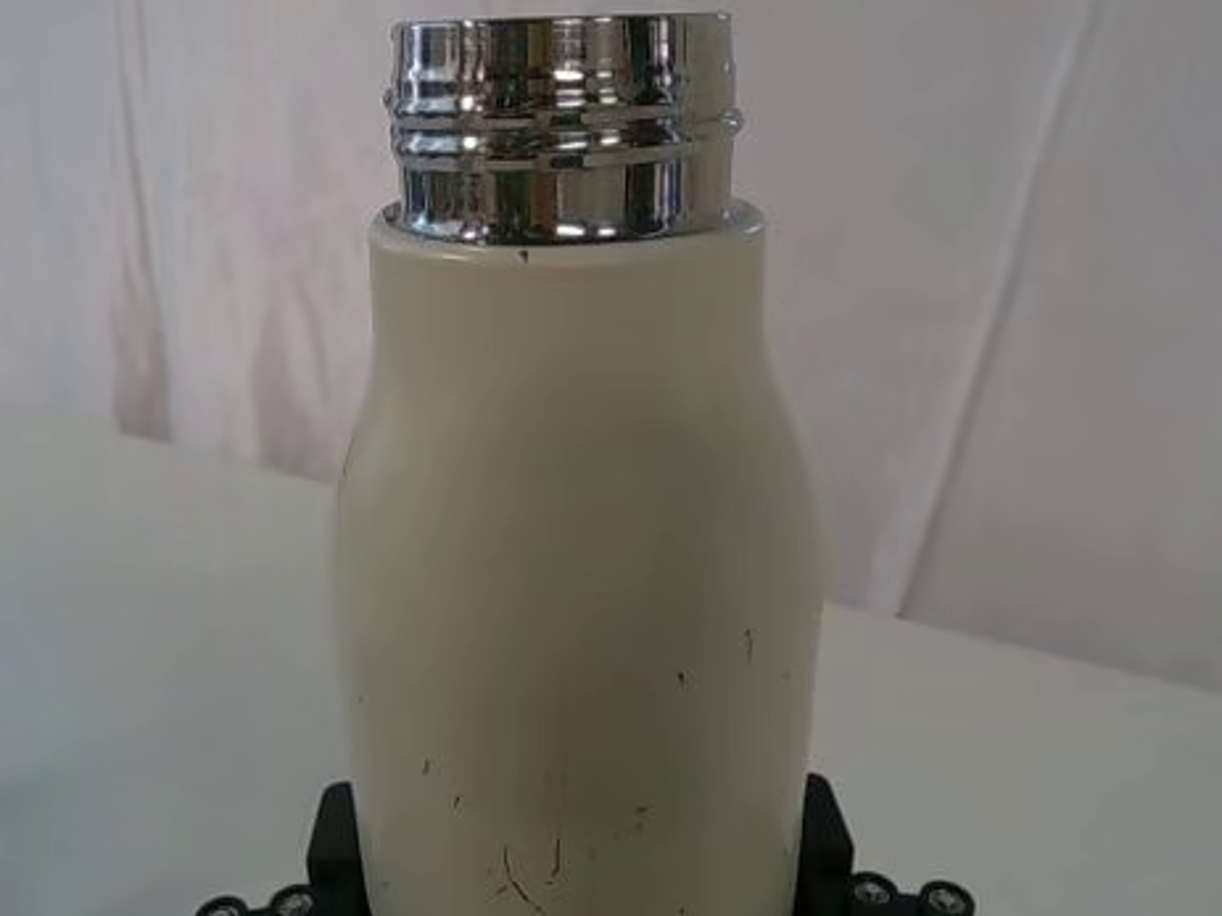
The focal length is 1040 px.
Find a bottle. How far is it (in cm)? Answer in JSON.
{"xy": [576, 589], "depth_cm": 12.0}
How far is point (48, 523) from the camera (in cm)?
56.7
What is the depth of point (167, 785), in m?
0.37
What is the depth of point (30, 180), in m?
0.73
